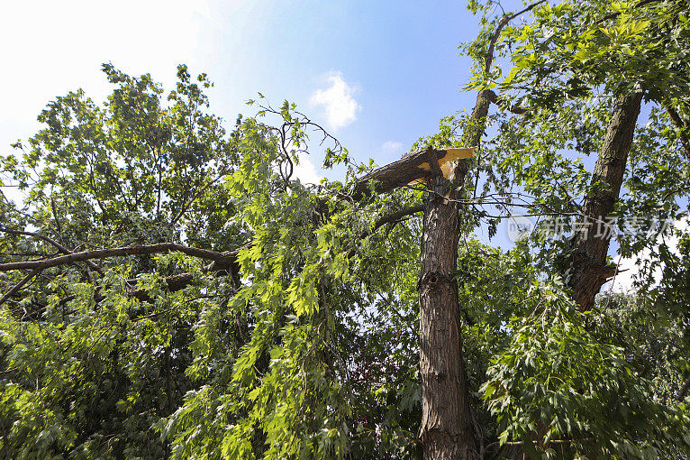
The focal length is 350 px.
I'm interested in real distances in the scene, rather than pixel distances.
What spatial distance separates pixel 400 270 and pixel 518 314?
2.18m

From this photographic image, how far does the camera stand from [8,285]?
5793mm

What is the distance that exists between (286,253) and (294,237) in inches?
10.2

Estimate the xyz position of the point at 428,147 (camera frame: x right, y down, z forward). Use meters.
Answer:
(1.04, -1.03, 4.41)

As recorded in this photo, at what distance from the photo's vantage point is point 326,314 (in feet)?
9.89

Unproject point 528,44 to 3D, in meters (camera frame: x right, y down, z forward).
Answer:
(1.34, -1.35, 2.57)

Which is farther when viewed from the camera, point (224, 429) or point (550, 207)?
point (550, 207)

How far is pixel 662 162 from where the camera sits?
5137 mm

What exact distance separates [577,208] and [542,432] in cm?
222

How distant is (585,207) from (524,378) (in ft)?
7.15

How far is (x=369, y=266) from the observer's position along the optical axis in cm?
465

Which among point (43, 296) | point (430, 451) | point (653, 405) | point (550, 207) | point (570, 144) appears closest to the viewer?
point (653, 405)

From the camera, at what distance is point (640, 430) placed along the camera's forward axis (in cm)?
231

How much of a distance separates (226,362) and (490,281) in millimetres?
3036

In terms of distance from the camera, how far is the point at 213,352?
4.19m

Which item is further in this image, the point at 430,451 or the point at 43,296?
the point at 43,296

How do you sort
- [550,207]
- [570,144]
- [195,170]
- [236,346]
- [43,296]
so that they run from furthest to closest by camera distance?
[195,170] → [43,296] → [570,144] → [236,346] → [550,207]

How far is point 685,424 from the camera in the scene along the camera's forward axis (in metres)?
2.45

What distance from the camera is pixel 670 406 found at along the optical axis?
9.79 feet

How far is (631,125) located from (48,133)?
39.3 ft

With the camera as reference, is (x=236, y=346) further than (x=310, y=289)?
Yes

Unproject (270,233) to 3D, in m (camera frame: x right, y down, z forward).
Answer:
(-0.70, 0.03, 3.33)

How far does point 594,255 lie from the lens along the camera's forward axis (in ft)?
11.4
